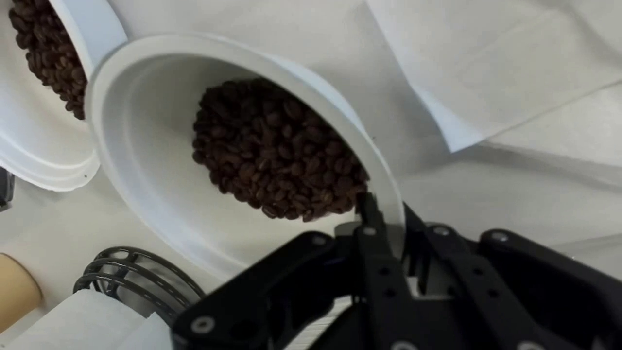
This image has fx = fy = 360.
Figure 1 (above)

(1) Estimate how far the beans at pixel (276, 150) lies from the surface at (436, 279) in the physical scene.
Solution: Approx. 116 mm
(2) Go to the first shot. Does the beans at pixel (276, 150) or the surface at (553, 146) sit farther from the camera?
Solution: The beans at pixel (276, 150)
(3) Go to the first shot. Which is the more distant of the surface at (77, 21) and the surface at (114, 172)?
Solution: The surface at (114, 172)
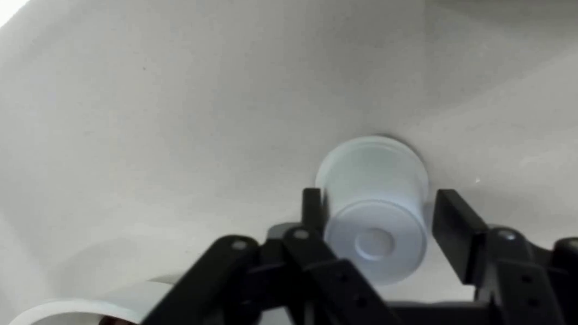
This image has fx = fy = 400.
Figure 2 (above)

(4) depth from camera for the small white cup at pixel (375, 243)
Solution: Approx. 139 mm
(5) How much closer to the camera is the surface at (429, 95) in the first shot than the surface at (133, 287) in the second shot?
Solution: 61 mm
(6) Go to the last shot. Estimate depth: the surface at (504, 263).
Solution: Approx. 100 mm
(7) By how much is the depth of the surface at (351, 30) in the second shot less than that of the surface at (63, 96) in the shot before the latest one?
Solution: 89 mm
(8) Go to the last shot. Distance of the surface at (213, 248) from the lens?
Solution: Approx. 117 mm
